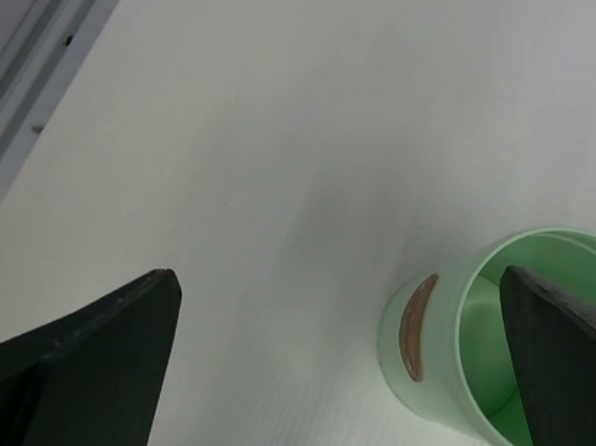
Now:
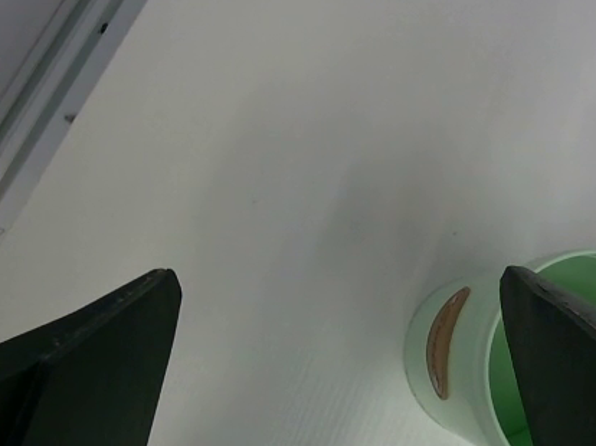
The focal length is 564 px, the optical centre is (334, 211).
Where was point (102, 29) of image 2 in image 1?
[68, 41]
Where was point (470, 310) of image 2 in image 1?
[438, 295]
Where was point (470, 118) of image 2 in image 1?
[431, 117]
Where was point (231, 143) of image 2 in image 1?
[200, 147]
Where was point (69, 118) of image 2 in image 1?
[37, 129]
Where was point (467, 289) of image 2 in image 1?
[435, 276]
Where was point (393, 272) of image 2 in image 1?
[364, 267]
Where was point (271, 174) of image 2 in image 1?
[241, 177]
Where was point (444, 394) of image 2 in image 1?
[418, 377]
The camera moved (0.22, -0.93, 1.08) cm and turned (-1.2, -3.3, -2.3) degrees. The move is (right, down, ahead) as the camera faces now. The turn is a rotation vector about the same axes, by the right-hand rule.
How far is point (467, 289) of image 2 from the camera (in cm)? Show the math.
In image 1: (435, 276)
Lens distortion: small
Without the rotation = (435, 276) rotated by (1.2, 3.3, 2.3) degrees = (466, 269)
Parallax in y = 269 - 289 = -20 px
Pixels from centre = 269 - 211 = 58 px
Depth = (focal length * move down - pixels from centre * move ahead) / parallax = (564 * (-0.93) - 58 * 1.08) / (-20) = (-524.52 - 62.64) / (-20) = -587.16 / (-20) = 29.4 cm
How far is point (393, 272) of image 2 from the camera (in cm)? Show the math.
In image 1: (364, 267)
Lens distortion: small
Without the rotation = (364, 267) rotated by (1.2, 3.3, 2.3) degrees = (395, 257)
Parallax in y = 257 - 272 = -15 px
Pixels from centre = 257 - 211 = 46 px
Depth = (focal length * move down - pixels from centre * move ahead) / parallax = (564 * (-0.93) - 46 * 1.08) / (-15) = (-524.52 - 49.68) / (-15) = -574.2 / (-15) = 38.3 cm
